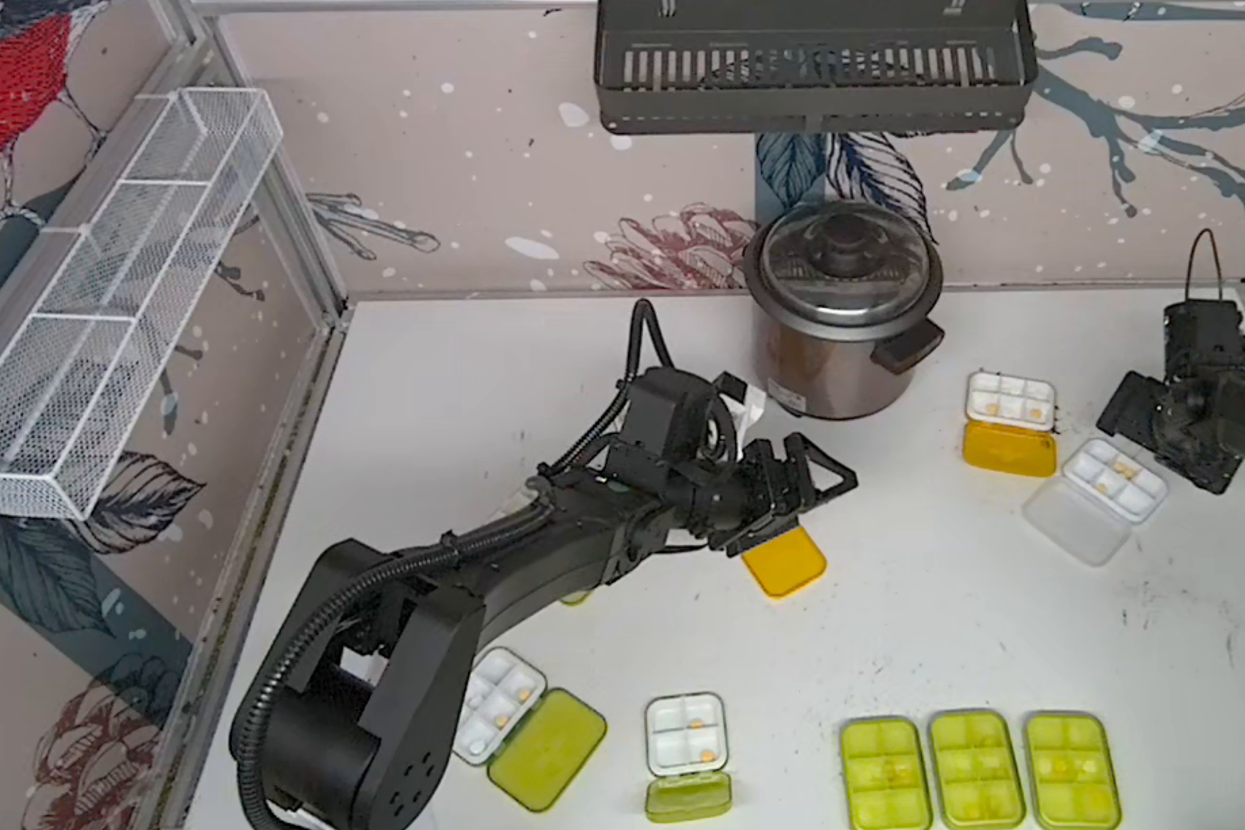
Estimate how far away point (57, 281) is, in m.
0.752
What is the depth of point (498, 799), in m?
0.847
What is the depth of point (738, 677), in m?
0.920
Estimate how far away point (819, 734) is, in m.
0.884
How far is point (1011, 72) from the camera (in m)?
0.941
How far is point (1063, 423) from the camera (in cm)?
110.7
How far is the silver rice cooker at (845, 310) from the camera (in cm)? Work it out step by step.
Endpoints: (845, 200), (845, 421)
Physical size ~ 24.9 cm
Apparent size = 421 - 200 = 221 px
Focal length ~ 990 px
Distance from the camera = focal length * physical size / apparent size = 990 * 24.9 / 221 = 111.5 cm
